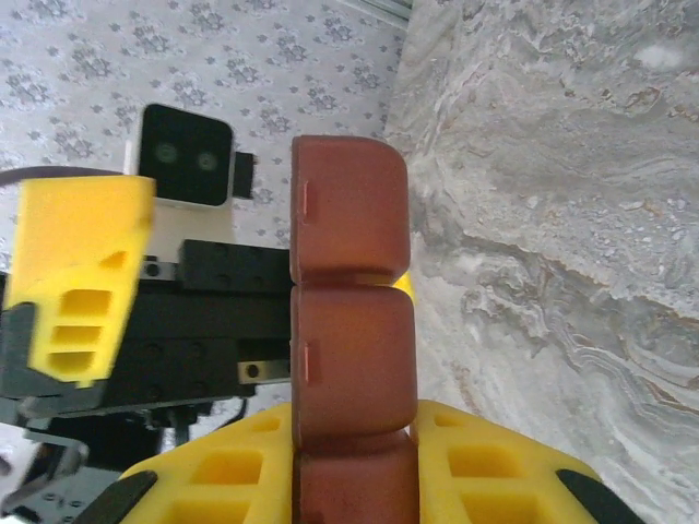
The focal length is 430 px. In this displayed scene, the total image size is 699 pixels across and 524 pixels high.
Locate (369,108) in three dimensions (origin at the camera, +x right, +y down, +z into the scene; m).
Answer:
(0.032, -0.260, 0.719)

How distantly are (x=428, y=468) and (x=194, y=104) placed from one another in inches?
26.54

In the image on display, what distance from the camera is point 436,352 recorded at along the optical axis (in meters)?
0.406

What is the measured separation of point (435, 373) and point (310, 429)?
351 millimetres

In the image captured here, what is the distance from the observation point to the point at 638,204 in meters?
0.244

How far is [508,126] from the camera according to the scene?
1.224ft

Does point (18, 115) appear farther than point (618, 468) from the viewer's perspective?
Yes

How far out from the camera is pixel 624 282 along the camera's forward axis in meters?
0.243

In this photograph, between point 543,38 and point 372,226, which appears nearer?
point 372,226

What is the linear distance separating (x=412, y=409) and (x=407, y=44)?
2.208 ft

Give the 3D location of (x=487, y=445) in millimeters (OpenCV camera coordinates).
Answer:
(23, 31, 71)

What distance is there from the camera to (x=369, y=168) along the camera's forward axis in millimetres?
78

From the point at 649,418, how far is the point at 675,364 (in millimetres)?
31

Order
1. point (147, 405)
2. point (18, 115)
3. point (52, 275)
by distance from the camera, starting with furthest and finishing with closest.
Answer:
1. point (18, 115)
2. point (147, 405)
3. point (52, 275)

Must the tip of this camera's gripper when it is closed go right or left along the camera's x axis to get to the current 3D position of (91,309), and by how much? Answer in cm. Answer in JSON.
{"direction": "left", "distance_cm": 6.8}

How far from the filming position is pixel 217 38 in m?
0.634

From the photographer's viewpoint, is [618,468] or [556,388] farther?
[556,388]

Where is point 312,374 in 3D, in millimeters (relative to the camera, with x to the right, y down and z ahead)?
(-6, 18, 69)

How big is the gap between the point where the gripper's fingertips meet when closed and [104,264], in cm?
7.0

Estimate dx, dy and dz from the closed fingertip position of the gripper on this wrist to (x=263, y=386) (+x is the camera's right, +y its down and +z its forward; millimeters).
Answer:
(-145, 171, 611)

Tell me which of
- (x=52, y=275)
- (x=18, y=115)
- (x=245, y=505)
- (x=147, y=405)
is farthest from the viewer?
(x=18, y=115)

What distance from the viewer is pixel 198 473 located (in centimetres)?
7.0

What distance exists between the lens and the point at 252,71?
0.655m

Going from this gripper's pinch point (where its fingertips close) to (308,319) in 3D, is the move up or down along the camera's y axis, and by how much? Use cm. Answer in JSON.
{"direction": "up", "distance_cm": 2.6}

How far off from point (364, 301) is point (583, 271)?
244mm

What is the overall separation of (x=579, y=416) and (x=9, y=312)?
0.276m

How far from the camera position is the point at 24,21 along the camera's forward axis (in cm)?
56.0
